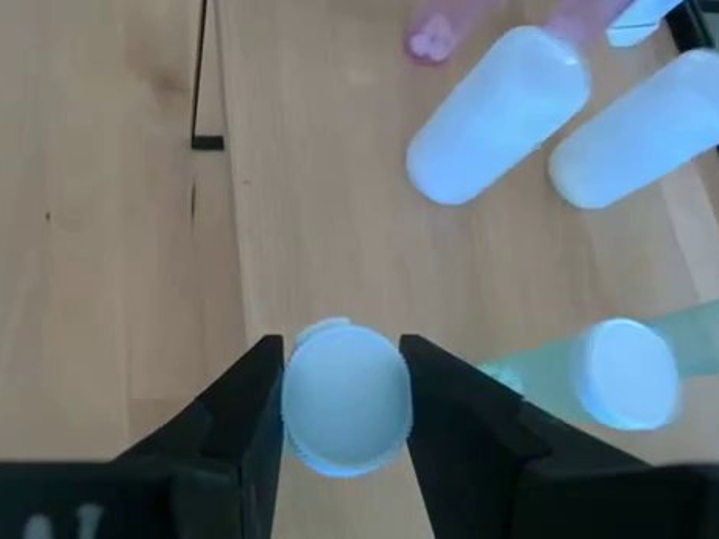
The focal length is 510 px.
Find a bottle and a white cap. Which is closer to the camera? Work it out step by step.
Bottle: pixel (688, 108), depth: about 16.3 cm
White cap: pixel (345, 387), depth: about 9.5 cm
Depths: 9.5 < 16.3
Answer: white cap
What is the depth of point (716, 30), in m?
0.52
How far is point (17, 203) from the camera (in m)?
0.30
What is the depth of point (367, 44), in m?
0.21
